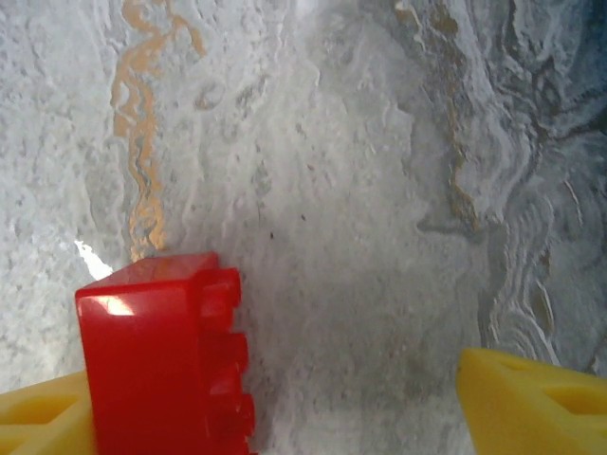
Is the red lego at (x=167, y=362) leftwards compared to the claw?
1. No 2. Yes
2
